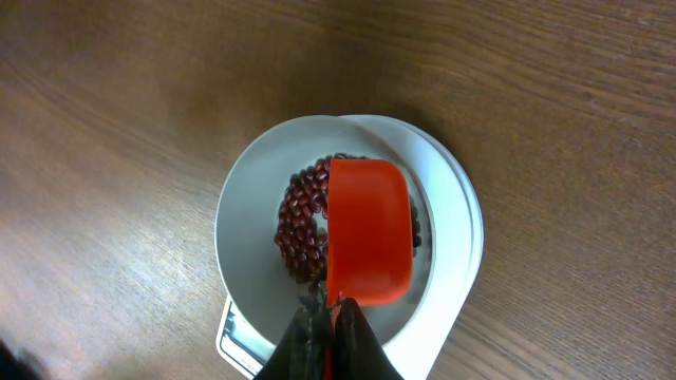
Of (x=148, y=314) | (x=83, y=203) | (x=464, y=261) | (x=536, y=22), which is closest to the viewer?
(x=464, y=261)

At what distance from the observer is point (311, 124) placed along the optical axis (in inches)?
6.75

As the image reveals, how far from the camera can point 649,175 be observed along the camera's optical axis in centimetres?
18.3

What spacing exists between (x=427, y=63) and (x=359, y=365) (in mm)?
215

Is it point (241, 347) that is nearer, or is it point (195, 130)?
point (241, 347)

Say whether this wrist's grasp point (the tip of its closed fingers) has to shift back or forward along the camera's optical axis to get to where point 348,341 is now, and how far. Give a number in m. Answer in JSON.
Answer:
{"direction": "back", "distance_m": 0.027}

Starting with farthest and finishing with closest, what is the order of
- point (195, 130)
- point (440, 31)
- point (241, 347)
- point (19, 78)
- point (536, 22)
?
point (19, 78) → point (195, 130) → point (241, 347) → point (440, 31) → point (536, 22)

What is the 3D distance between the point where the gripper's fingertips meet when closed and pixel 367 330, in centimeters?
2.3

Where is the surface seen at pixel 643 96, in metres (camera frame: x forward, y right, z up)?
(0.184, 0.168, 0.050)

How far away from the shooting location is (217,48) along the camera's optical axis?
0.306 m

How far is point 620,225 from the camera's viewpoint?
187mm

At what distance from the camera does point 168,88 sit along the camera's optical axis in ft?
1.082

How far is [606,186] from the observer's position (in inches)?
7.48

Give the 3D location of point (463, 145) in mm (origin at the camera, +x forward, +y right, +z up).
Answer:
(221, 83, 28)

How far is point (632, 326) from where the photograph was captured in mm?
184

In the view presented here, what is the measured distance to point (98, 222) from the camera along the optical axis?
36.9cm

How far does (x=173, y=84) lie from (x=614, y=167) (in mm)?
351

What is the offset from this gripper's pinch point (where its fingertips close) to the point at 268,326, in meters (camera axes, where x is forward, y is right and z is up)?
(0.087, -0.035, -0.038)

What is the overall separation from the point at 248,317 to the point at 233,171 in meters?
0.079

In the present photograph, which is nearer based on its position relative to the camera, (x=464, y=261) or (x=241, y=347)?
(x=464, y=261)

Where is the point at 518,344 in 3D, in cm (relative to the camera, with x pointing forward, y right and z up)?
(20.6, 11.1, -9.4)

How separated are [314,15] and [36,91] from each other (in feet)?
1.274

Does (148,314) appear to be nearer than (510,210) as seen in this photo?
No

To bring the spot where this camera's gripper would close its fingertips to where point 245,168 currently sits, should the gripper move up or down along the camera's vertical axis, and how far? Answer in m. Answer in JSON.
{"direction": "up", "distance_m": 0.046}

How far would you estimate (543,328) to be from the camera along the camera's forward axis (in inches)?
7.89

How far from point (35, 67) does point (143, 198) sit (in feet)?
0.850

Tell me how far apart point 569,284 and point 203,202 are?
11.07 inches
